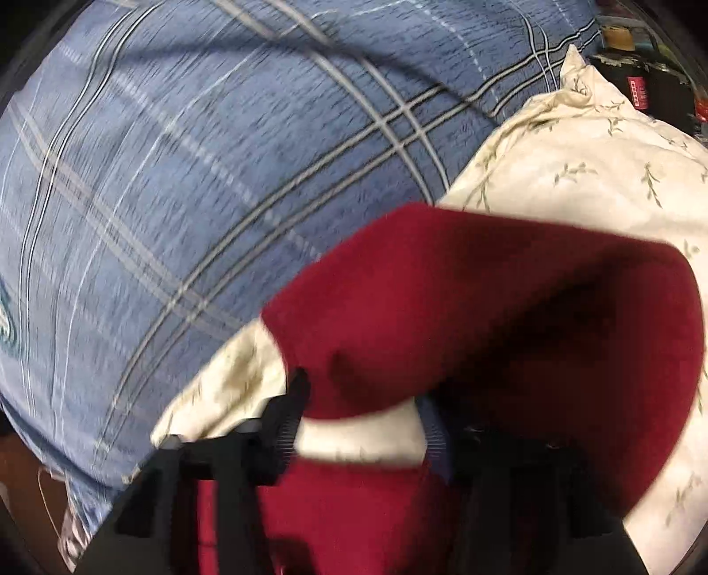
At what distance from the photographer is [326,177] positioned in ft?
0.386

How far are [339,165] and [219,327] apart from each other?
11.2 cm

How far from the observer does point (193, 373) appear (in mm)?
157

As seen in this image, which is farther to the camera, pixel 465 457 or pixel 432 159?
pixel 432 159

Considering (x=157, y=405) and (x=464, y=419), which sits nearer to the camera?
(x=464, y=419)

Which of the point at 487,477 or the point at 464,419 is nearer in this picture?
the point at 487,477

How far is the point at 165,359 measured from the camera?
0.496 feet

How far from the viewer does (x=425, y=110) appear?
10.6cm

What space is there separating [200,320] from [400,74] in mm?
170

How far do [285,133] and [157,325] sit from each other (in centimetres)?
13.7

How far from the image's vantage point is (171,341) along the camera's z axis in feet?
0.479

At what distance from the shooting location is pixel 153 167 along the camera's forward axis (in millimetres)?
93

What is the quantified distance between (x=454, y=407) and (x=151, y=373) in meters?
0.202

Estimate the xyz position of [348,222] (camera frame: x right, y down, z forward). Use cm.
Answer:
(-0.5, -4.0, 13.2)

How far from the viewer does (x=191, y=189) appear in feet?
0.344

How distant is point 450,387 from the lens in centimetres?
8.9

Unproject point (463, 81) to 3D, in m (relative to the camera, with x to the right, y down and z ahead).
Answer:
(0.053, -0.112, 0.097)

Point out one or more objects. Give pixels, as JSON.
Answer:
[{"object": "pillow", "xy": [575, 168]}]
